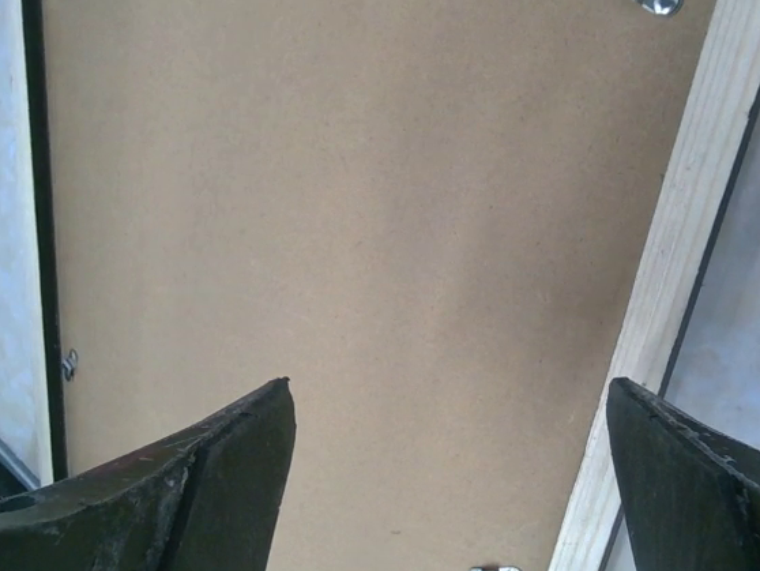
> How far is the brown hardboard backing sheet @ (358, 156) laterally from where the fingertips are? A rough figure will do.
left: 0.04 metres
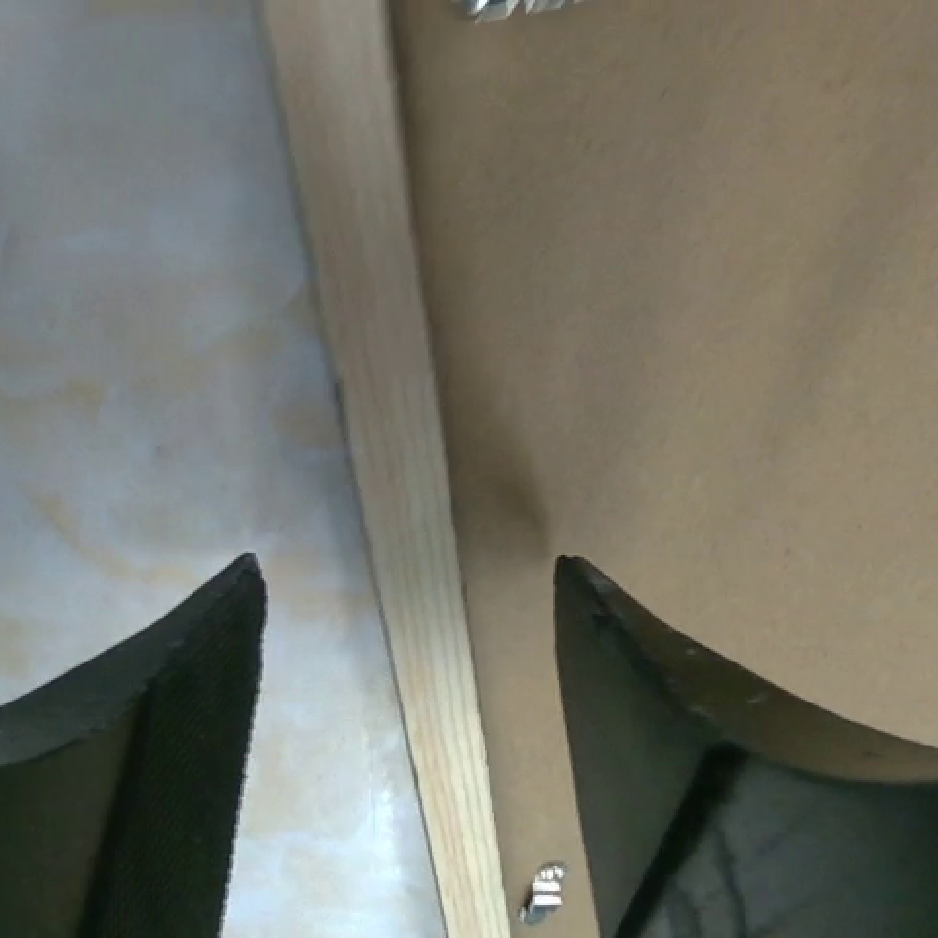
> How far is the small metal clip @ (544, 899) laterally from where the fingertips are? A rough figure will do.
right: 0.04 metres
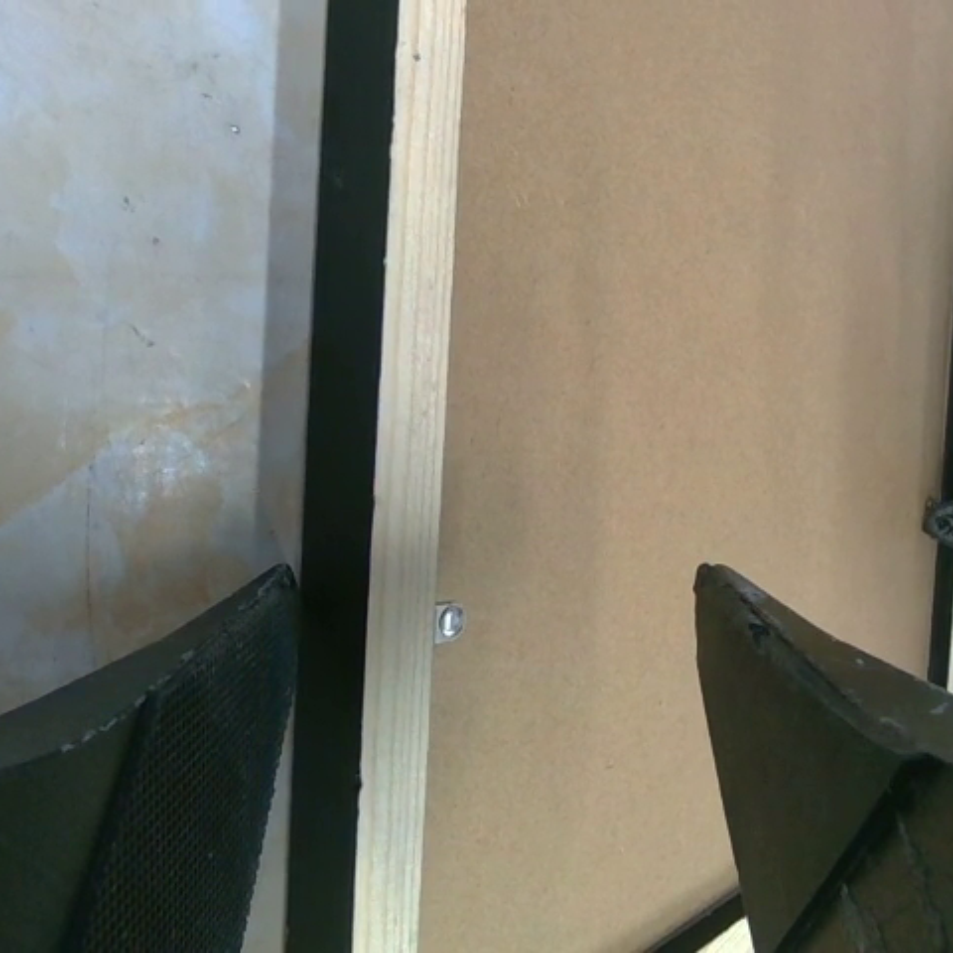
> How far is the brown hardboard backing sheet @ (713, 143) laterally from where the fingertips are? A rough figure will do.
right: 0.06 metres
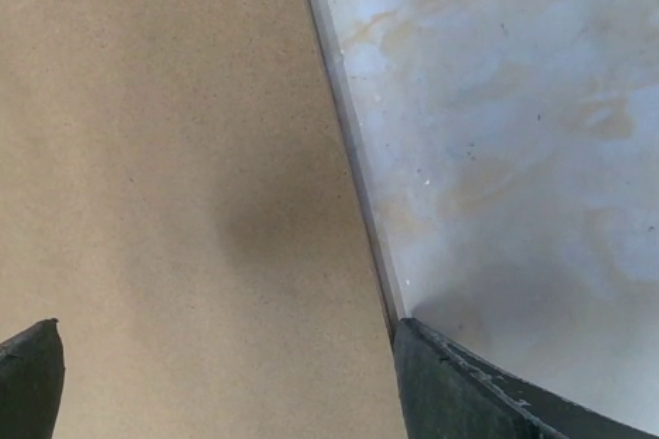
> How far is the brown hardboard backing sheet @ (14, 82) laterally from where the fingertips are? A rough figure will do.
left: 0.07 metres
